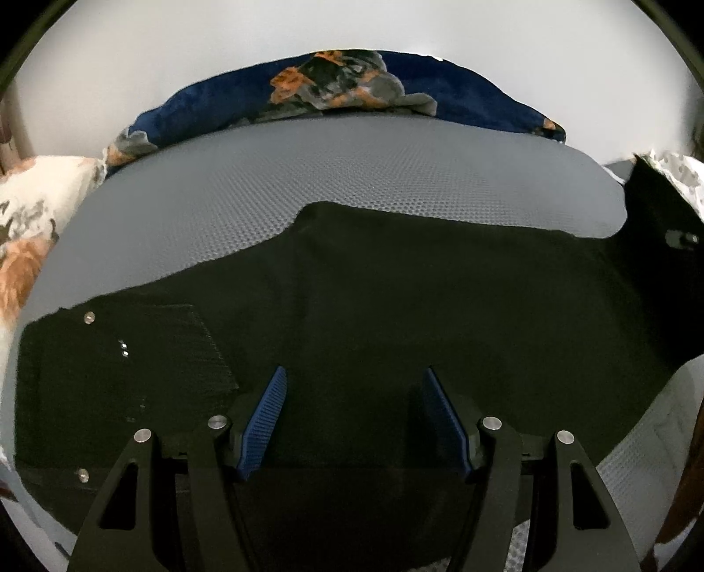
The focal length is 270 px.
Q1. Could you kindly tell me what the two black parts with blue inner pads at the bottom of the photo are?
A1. The gripper's fingers.

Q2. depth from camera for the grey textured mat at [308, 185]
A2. ~24.9 cm

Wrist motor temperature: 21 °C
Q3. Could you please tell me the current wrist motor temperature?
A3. It is 21 °C.

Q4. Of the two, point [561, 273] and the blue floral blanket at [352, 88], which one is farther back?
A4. The blue floral blanket at [352, 88]

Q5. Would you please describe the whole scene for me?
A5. A dark piece of clothing is spread out across a grey, textured surface, with the two gripper fingers reaching in from the bottom of the view. Patterned fabrics can be seen around the edges, and there is a pale, plain background at the top.

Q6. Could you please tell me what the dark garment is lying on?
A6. The dark garment is lying on a grey, textured surface.

